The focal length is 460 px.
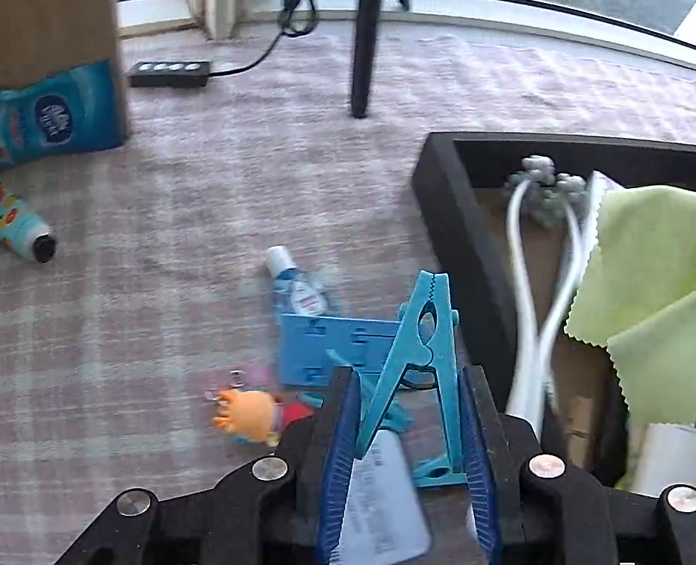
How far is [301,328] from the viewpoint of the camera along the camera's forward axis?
23.2 cm

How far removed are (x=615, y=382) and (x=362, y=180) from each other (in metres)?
0.21

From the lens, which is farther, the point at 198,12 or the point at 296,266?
the point at 198,12

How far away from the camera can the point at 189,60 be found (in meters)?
0.34

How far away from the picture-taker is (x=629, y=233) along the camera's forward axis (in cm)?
15.6

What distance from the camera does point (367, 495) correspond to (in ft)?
0.64

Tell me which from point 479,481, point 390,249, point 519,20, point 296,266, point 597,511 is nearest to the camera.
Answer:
point 597,511

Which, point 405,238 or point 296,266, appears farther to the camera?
point 405,238

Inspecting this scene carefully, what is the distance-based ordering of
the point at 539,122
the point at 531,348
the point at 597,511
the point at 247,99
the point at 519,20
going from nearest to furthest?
the point at 597,511
the point at 531,348
the point at 247,99
the point at 539,122
the point at 519,20

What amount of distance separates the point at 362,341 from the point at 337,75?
23.0 centimetres

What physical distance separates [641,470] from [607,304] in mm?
96

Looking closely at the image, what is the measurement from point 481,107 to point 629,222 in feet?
0.80

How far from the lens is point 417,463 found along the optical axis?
22.6cm

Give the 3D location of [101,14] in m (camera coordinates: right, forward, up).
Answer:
(-0.158, 0.217, 0.159)

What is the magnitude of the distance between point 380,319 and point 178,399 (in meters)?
0.12

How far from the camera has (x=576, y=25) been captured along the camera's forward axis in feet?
1.48

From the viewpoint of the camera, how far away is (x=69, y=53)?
22.8cm

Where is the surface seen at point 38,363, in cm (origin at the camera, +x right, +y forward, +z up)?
(-17.9, 21.7, -4.7)

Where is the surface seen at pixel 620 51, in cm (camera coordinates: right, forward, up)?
(35.8, 47.8, 31.1)

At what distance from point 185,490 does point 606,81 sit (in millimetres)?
550

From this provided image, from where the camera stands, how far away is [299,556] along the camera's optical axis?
0.07m

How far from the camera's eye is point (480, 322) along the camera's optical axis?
24.0 centimetres

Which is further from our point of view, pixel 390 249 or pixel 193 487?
pixel 390 249
